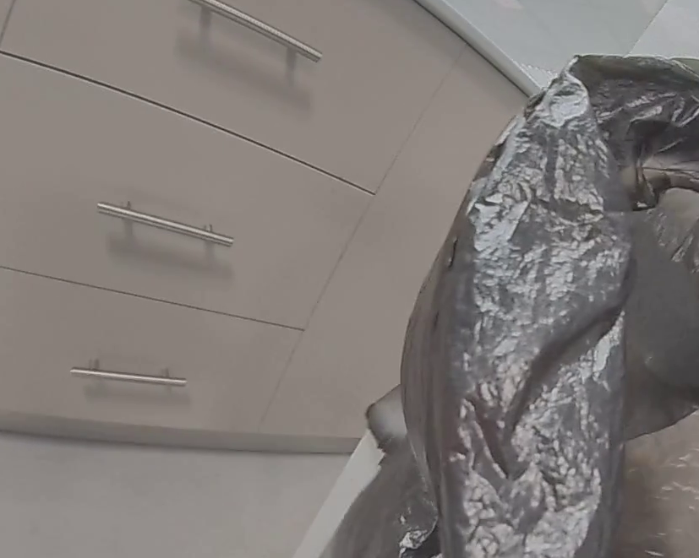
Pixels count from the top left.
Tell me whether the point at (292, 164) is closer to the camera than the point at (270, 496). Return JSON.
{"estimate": true}

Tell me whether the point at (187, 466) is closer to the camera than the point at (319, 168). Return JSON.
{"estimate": false}

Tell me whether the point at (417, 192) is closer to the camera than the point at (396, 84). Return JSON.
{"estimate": false}

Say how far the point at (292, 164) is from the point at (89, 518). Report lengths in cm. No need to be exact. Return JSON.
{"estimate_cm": 58}

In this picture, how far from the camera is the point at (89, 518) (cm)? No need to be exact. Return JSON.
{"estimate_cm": 57}

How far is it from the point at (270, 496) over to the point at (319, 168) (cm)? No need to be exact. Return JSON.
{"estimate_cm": 58}

